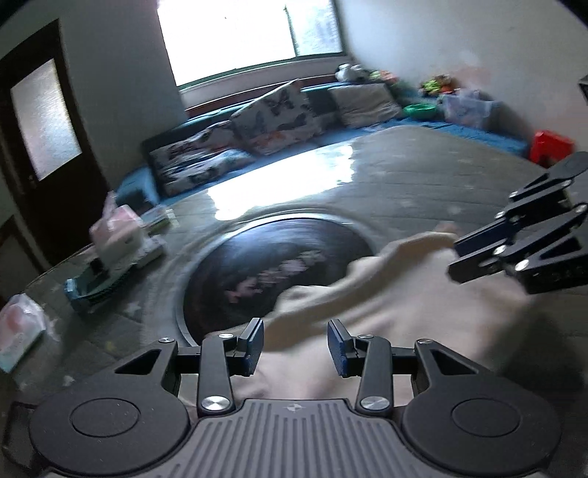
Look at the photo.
[request] What's the as-the-crow-flies distance from the surface at (223, 59) to the surface at (215, 207)? A rough figure will do.
[reply] Best guess: 105in.
[request] How far back from the lens is the surface at (190, 354)? A rough figure will do.
[reply] I'd say 4in.
[request] need distance the surface at (190, 354) to the surface at (154, 265)
A rough figure will do.
[reply] Looks like 13in.
[request] In this picture, how far from the camera is the surface at (154, 265)? A rough figure will do.
[reply] About 14in from the camera.
